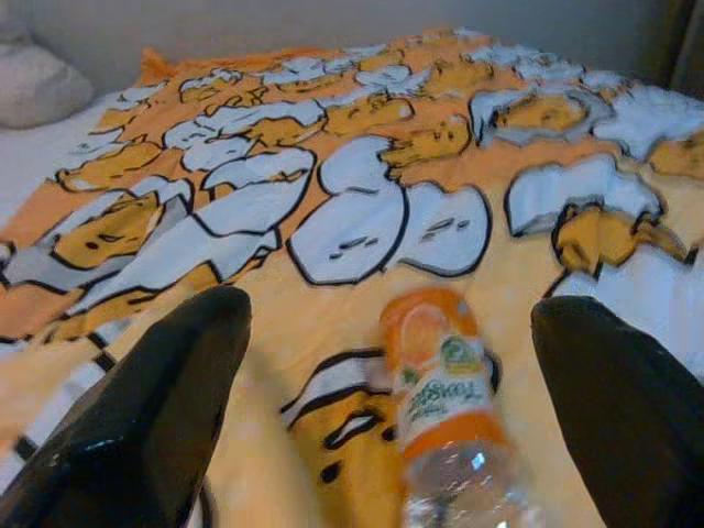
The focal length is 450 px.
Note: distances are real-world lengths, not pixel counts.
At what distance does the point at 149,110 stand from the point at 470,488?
84.6 cm

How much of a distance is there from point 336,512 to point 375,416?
5.0 centimetres

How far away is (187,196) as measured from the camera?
0.500 m

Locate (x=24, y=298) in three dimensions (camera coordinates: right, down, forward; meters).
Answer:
(-0.275, 0.030, 0.371)

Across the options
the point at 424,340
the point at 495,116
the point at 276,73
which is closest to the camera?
the point at 424,340

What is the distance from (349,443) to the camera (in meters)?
0.222

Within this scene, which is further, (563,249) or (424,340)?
(563,249)

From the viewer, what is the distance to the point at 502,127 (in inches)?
20.79

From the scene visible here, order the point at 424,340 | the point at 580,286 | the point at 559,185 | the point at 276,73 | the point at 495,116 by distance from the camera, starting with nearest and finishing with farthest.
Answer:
the point at 424,340 → the point at 580,286 → the point at 559,185 → the point at 495,116 → the point at 276,73

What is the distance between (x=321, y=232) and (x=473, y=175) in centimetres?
16.0

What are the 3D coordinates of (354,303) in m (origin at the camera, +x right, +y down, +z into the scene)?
(0.001, 0.028, 0.312)

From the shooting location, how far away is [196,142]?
643 millimetres

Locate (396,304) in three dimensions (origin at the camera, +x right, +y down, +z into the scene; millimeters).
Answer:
(25, 24, 260)

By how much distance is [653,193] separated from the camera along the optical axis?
1.228 feet

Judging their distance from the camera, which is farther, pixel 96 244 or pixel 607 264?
pixel 96 244

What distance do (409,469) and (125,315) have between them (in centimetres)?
24.2

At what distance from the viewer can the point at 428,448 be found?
0.195m

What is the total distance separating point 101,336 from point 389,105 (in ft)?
1.713

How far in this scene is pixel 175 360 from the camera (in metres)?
0.068

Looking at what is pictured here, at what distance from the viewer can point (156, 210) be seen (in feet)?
1.575

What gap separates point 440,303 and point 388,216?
166mm

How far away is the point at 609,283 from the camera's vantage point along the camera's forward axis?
29.9 centimetres

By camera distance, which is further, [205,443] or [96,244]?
[96,244]
